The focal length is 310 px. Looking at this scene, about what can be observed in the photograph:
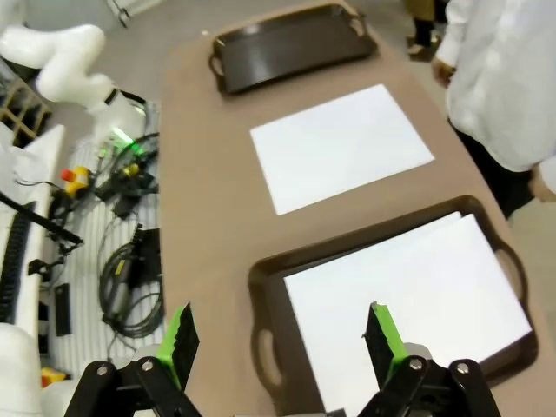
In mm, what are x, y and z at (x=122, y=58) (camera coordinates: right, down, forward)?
(-1760, -1772, 2868)

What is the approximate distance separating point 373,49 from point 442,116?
232 millimetres

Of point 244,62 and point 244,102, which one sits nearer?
point 244,102

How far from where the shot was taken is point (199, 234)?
551 mm

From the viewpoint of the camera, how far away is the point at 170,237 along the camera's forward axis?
56.3 cm

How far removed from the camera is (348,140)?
564 mm

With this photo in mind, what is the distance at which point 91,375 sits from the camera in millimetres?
80

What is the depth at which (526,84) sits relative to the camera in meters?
0.41

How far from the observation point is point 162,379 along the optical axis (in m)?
0.08

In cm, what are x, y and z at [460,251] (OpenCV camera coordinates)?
(27.2, 5.1, 42.0)

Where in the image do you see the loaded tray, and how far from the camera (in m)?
(264, 300), 0.462 m

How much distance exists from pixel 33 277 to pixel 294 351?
32.49 inches

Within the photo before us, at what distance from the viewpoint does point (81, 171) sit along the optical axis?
0.86m

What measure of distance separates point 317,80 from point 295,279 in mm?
446

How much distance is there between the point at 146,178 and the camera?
821 millimetres

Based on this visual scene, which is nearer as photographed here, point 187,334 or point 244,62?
point 187,334

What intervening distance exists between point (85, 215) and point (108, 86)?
400mm

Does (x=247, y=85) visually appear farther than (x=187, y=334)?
Yes
